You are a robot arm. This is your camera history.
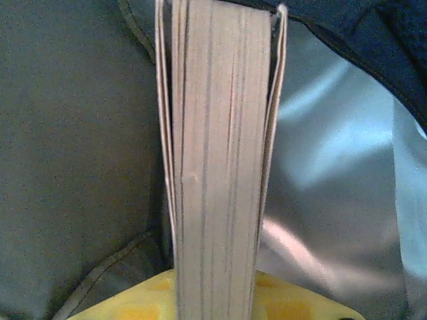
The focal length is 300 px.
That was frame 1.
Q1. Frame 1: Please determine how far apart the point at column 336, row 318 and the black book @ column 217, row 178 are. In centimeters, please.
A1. approx. 3.9 cm

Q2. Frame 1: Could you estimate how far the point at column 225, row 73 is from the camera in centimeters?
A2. approx. 5.2 cm

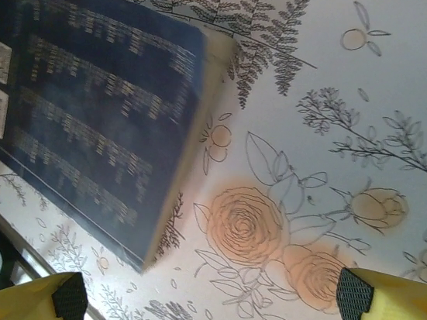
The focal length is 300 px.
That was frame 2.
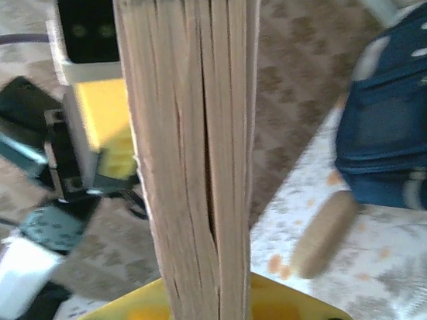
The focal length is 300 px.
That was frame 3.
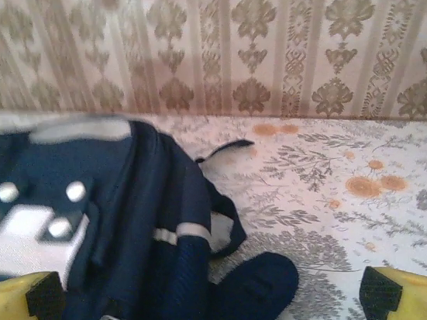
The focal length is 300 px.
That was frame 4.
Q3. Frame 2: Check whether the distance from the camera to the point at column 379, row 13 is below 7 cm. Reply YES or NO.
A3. NO

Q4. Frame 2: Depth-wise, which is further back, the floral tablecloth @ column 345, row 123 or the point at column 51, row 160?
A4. the point at column 51, row 160

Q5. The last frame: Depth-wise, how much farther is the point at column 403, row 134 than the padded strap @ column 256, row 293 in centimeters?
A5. approx. 22.4 cm

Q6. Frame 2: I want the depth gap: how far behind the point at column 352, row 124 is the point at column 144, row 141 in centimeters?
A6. approx. 3.5 cm

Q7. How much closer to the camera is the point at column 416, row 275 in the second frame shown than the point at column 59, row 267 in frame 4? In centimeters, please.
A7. 7.4 cm

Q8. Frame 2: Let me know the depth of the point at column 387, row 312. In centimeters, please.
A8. approx. 6.9 cm

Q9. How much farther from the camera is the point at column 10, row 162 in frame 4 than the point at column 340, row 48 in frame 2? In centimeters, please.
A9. 15.9 cm

